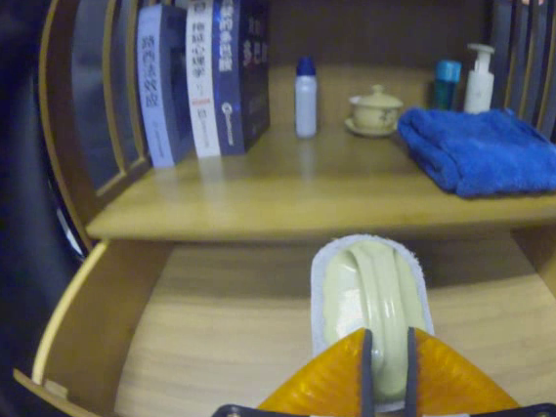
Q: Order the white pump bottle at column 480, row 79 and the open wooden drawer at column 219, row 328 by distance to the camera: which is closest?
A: the open wooden drawer
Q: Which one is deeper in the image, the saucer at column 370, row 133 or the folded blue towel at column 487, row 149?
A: the saucer
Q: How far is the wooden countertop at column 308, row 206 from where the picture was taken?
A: 29.4 centimeters
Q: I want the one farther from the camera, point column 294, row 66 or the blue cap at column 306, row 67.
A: point column 294, row 66
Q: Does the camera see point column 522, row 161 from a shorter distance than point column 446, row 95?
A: yep
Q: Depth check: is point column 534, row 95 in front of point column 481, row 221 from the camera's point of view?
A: nope
